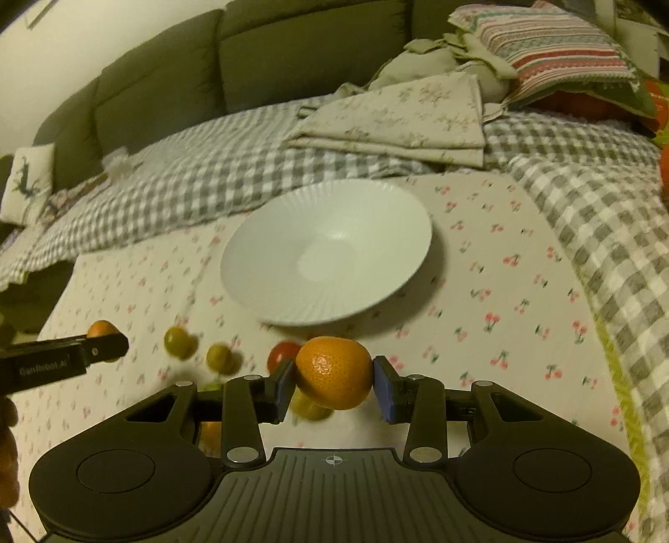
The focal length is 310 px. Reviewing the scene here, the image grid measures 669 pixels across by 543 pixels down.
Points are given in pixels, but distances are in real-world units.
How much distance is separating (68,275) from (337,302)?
671 mm

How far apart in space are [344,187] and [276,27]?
72.3 centimetres

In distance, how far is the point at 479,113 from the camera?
0.390 meters

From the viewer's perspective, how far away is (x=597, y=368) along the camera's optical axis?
164 millimetres

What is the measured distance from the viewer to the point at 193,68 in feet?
2.397

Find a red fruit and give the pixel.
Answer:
[282,353]

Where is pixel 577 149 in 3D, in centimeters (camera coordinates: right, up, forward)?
(37.5, 21.7, 33.8)

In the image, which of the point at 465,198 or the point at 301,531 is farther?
the point at 465,198

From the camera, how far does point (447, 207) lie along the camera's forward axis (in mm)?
332

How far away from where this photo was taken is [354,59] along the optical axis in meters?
0.663

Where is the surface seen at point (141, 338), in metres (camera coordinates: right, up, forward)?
(-0.227, -0.058, 0.314)

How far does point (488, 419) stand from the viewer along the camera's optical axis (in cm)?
6.6

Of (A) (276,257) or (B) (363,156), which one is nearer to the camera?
(A) (276,257)

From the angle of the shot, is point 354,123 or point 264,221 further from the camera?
point 354,123

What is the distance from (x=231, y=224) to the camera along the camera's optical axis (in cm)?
41.6

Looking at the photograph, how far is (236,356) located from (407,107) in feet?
1.547

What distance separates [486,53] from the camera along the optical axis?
1.279 feet

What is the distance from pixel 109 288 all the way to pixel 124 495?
493 mm
